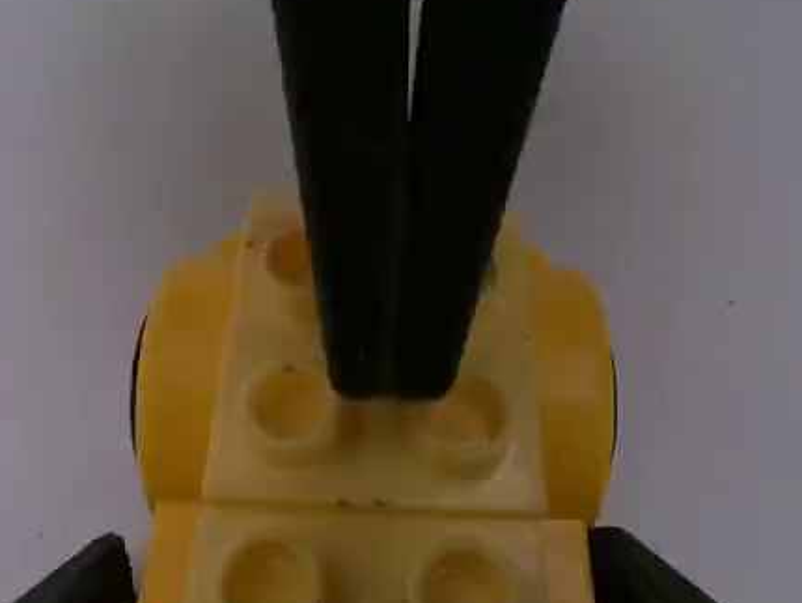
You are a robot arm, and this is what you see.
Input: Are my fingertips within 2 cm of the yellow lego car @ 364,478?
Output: No.
